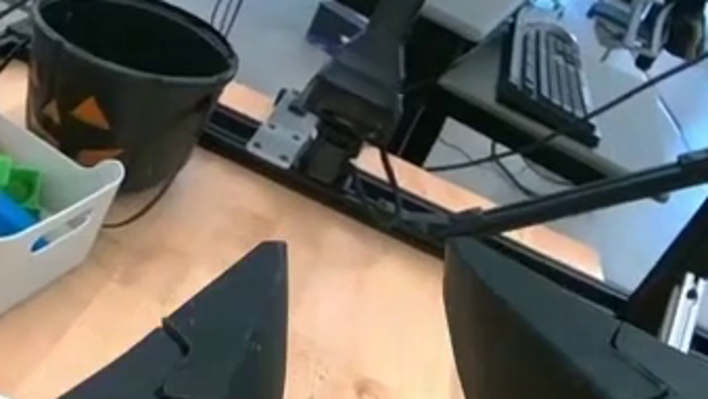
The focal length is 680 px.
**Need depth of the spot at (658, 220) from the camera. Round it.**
120 inches

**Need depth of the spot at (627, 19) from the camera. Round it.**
175 inches

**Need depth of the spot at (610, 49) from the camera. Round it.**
177 inches

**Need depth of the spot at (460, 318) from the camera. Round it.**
4 inches

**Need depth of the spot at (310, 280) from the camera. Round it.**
24 inches

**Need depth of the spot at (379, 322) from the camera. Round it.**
24 inches

